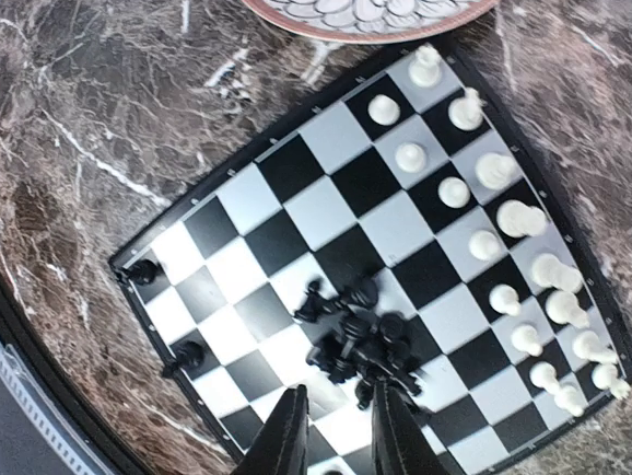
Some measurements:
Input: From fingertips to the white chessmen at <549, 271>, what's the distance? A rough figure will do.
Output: 0.15 metres
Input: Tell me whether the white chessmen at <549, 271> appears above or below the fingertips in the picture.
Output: above
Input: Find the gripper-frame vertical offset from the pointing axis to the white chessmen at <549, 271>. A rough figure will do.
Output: 0.02 metres down
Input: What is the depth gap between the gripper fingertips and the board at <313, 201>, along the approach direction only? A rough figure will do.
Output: 0.14 metres
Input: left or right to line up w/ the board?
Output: left
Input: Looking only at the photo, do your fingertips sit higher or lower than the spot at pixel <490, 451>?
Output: higher
